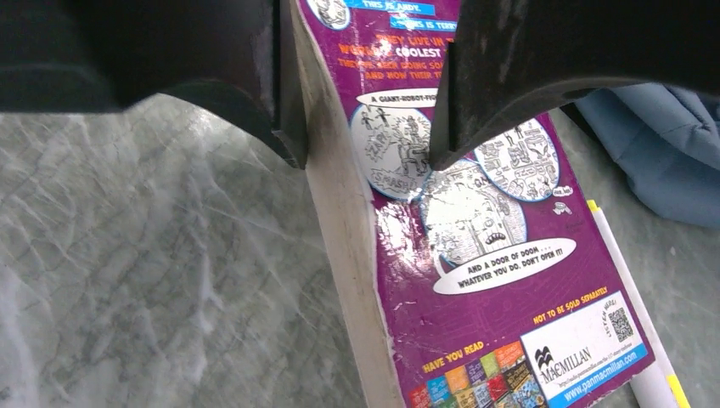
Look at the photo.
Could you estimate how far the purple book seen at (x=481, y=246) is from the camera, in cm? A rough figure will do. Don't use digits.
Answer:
Fourteen centimetres.
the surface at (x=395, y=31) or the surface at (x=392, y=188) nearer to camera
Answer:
The surface at (x=392, y=188).
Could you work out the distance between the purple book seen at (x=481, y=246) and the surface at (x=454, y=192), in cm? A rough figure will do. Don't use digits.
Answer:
Two centimetres.
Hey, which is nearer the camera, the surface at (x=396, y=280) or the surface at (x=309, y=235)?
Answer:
The surface at (x=396, y=280).
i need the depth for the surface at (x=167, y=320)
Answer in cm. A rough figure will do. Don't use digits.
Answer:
Twelve centimetres.
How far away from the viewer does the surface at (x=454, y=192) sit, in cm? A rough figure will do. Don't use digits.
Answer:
Fourteen centimetres.
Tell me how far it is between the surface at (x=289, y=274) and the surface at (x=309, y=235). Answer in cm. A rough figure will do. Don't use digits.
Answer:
Two centimetres.
